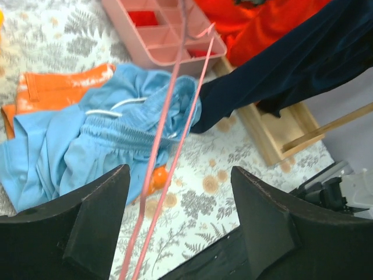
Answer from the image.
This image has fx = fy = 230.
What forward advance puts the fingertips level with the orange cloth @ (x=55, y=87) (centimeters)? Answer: Approx. 26.4 centimeters.
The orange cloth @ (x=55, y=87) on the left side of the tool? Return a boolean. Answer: True
